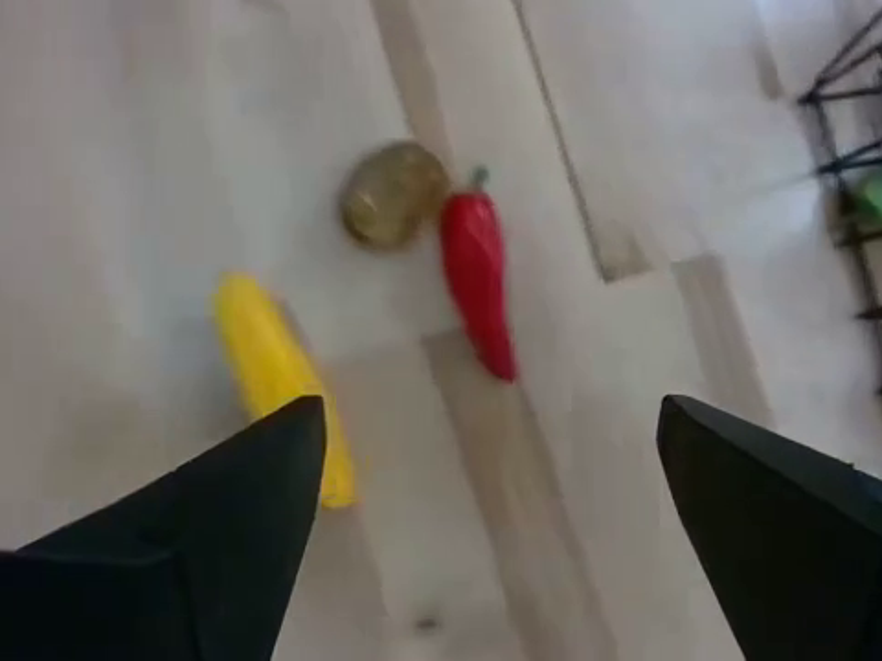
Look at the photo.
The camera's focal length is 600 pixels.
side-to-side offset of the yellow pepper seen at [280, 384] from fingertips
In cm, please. 5.2 centimetres left
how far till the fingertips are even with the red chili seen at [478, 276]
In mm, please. about 58 millimetres
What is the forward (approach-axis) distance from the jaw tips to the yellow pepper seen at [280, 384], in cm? about 3.5 centimetres
